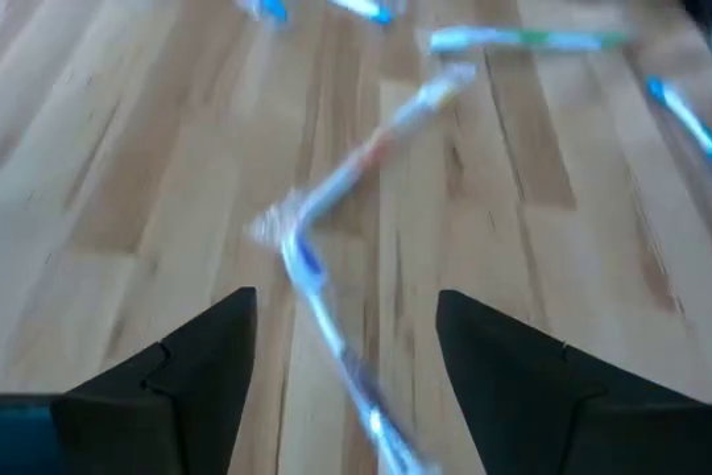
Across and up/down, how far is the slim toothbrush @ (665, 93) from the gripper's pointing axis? Right by 10.9 in / up by 2.0 in.
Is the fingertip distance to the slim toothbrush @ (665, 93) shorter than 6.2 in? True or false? False.
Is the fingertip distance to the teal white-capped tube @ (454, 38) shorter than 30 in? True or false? True.
